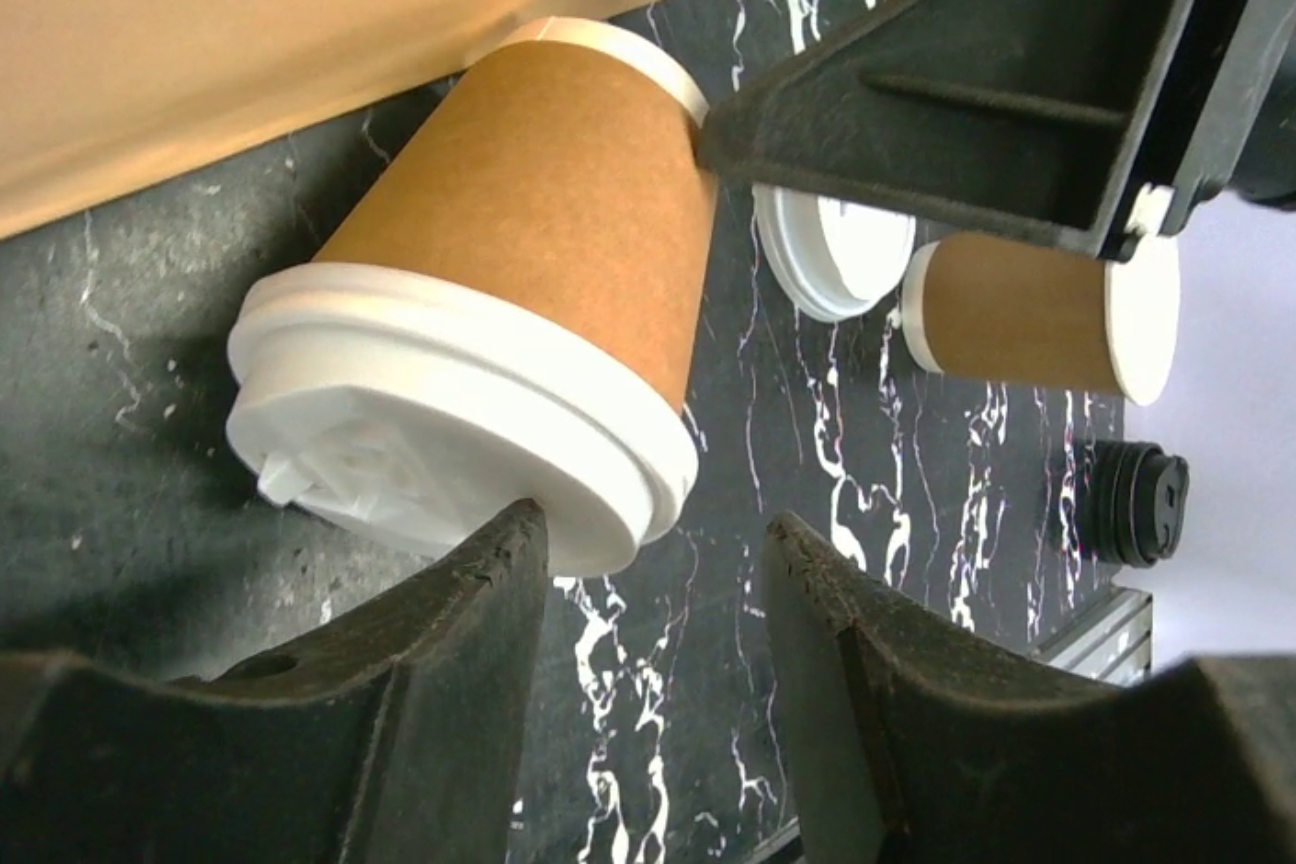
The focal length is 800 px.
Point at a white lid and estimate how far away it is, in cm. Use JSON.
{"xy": [432, 409], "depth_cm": 12.4}
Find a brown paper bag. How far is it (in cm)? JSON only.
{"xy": [85, 87], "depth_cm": 14.2}
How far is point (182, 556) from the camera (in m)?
0.163
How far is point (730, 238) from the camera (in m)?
0.278
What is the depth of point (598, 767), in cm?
24.5
